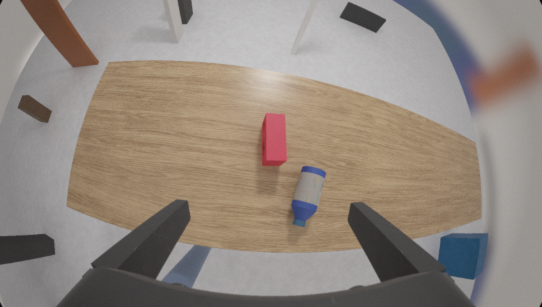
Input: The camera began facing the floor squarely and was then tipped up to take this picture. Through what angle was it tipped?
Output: About 17°.
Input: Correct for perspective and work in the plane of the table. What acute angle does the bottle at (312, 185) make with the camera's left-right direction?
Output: About 72°.
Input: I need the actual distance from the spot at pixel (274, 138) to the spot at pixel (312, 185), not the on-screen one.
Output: About 13 centimetres.
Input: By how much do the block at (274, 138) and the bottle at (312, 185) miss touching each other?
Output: About 5 centimetres.
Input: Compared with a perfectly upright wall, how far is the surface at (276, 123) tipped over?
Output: About 90°.
